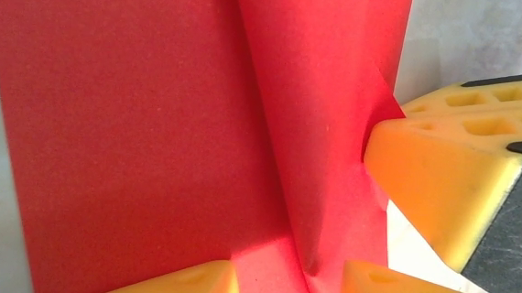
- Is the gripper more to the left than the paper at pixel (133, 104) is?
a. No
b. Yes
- a
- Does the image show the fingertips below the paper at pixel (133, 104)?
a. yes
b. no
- a
